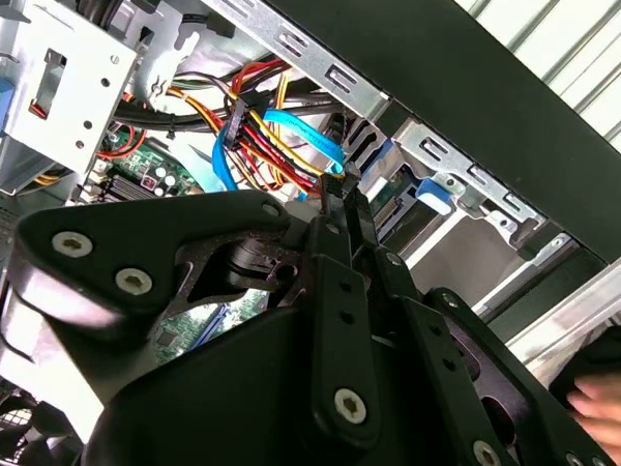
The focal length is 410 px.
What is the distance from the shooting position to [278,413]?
2.61 inches

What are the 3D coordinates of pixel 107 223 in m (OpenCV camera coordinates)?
(-0.040, -0.002, 0.079)

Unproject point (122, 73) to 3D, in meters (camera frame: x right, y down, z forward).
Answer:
(-0.072, -0.061, 0.155)

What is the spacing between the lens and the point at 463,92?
0.490 feet

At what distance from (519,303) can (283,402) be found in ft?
0.56

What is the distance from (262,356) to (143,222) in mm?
37

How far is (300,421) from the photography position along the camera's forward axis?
0.07 m

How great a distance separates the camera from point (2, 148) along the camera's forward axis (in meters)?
0.17

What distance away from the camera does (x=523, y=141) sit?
0.16m

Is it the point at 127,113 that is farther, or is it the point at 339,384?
the point at 127,113

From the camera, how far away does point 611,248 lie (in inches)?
7.26

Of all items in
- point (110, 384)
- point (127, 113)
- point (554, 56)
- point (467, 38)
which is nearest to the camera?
point (110, 384)

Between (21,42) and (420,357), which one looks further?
(21,42)

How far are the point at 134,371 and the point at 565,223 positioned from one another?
18.1 cm

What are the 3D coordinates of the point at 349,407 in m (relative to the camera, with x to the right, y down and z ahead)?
(0.006, 0.028, 0.065)

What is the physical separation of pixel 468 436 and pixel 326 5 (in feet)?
0.42

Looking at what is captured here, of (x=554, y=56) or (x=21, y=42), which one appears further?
(x=554, y=56)

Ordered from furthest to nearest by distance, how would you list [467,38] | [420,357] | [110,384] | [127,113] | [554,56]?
1. [554,56]
2. [127,113]
3. [467,38]
4. [420,357]
5. [110,384]

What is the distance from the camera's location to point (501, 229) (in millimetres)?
197

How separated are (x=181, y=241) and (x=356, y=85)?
0.10 metres

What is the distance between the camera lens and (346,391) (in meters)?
0.07

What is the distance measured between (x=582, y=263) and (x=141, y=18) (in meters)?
0.27

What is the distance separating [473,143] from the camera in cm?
15.9
